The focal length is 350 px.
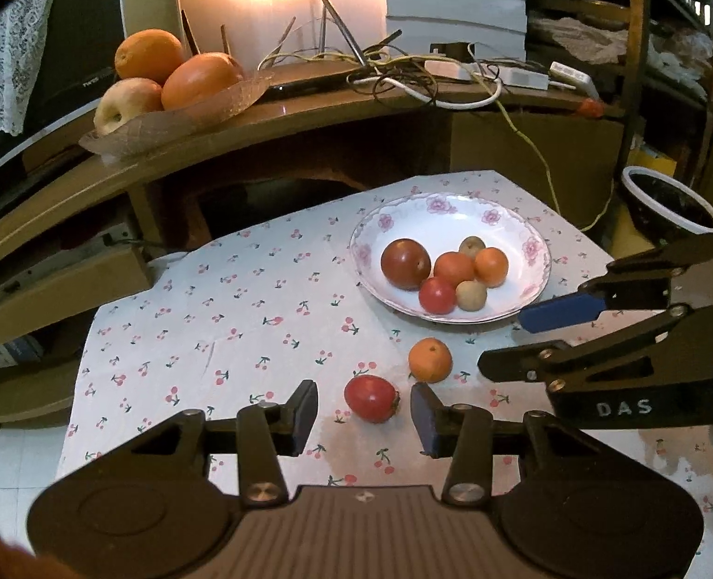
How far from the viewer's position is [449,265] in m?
0.271

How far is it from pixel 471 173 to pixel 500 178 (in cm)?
4.2

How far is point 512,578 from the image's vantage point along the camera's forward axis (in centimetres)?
3.2

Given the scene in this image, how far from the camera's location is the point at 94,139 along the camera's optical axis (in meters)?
0.238

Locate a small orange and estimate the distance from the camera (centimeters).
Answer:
[430,359], 22.4 centimeters

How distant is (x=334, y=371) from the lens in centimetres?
24.9

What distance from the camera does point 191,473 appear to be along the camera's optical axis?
5.8 centimetres

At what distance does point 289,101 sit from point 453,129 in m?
0.217

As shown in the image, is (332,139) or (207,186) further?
(332,139)

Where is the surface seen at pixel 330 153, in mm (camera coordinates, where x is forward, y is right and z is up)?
(452, -36, 188)

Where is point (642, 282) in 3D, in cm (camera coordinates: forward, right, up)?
(13.2, 14.5, 0.6)

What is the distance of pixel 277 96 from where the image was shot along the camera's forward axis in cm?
40.8

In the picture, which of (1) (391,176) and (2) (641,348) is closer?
(2) (641,348)

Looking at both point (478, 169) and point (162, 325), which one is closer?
point (162, 325)

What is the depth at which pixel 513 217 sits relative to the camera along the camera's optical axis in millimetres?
317

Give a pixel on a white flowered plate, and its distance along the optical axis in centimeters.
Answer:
(524, 247), 30.1 centimeters

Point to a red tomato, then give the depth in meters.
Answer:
[371,398], 0.205 meters

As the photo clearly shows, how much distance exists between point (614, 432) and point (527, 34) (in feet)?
3.089

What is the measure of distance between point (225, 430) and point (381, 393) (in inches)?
5.19

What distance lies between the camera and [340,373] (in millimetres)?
248
